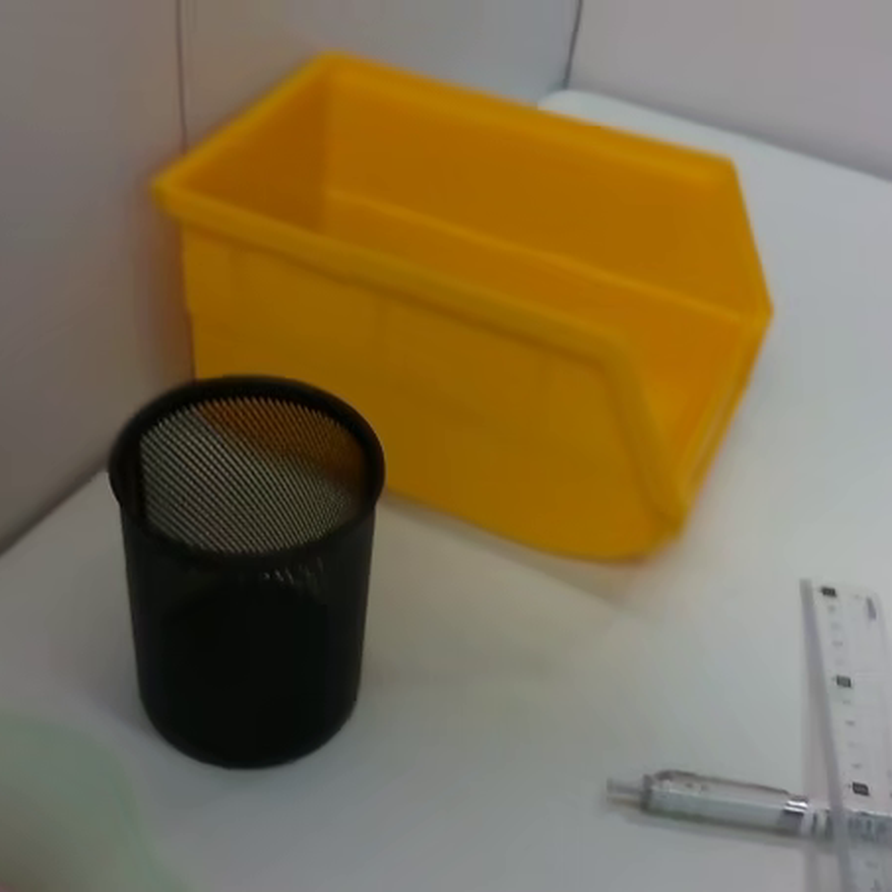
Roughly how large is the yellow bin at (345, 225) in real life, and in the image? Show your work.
Physical span ≈ 23.6 cm
Edges: (181, 231), (744, 383)
Apparent span = √((744 - 181)² + (383 - 231)²) = 583 px
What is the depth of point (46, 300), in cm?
44.3
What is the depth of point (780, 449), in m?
0.545
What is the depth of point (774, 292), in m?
0.641
